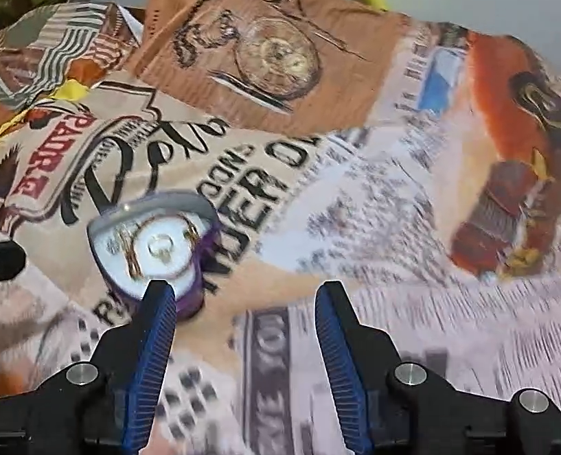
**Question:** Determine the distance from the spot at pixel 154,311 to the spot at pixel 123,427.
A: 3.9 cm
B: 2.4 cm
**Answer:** A

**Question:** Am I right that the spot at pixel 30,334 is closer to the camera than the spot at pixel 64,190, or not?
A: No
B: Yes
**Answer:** B

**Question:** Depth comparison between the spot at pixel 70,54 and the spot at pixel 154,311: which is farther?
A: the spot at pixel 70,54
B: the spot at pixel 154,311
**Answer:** A

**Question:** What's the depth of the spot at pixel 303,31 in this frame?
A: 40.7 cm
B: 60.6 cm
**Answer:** B

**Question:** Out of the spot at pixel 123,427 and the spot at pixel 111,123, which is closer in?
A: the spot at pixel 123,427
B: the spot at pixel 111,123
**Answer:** A

